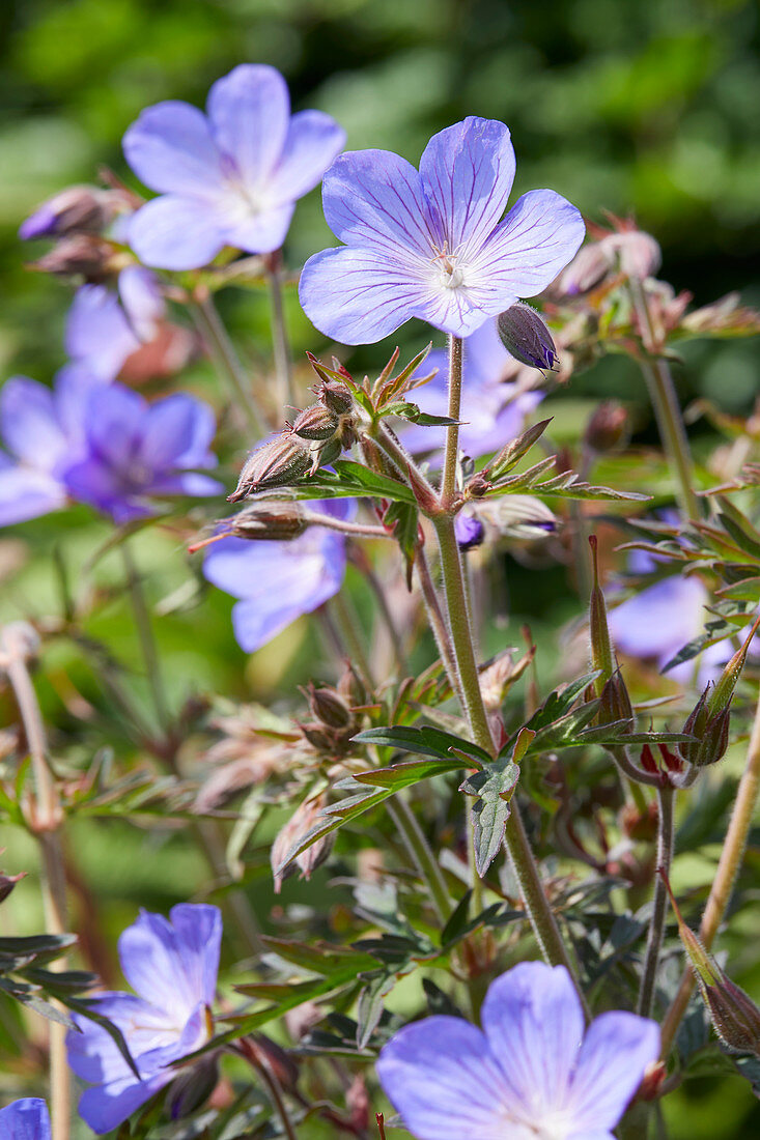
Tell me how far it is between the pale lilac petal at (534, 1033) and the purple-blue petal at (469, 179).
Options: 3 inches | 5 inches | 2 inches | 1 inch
5 inches

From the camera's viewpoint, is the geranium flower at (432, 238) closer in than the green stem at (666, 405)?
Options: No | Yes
Yes

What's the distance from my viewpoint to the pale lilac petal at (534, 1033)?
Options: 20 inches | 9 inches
9 inches

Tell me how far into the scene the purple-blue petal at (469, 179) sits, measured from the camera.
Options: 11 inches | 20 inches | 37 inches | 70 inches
11 inches

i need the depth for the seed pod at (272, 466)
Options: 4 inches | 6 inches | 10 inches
10 inches

